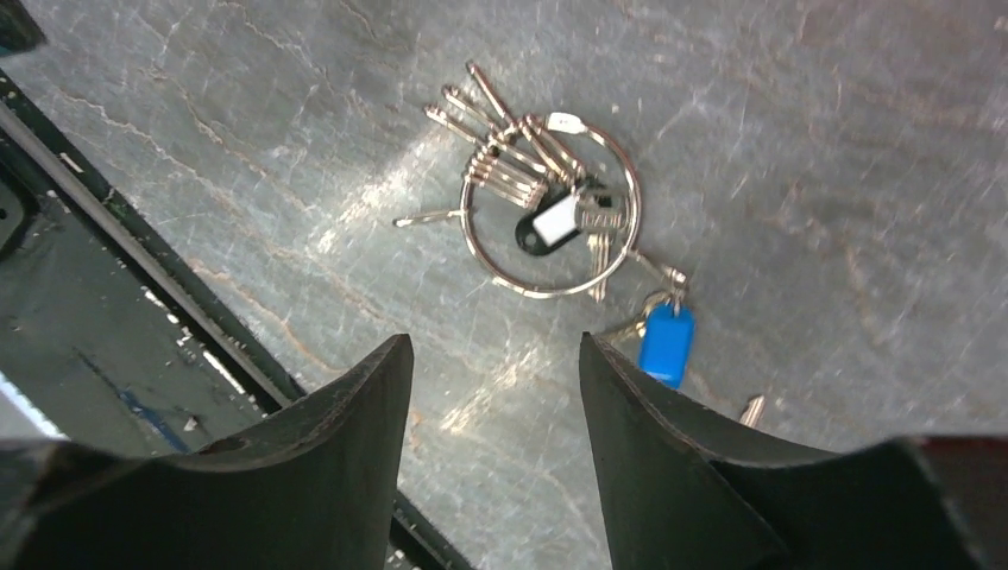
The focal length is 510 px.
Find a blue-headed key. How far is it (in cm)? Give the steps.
Pixel: (666, 343)
Endpoints: (642, 339), (690, 349)
Size in pixels = sqrt((690 - 642)^2 + (349 - 339)^2) = 49 px
Physical size ≈ 2.3 cm
Depth = focal length * physical size / size in pixels = 510 * 2.3 / 49 = 23.9 cm
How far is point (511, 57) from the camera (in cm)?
23.1
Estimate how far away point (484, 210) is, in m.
0.25
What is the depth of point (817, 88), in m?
0.22
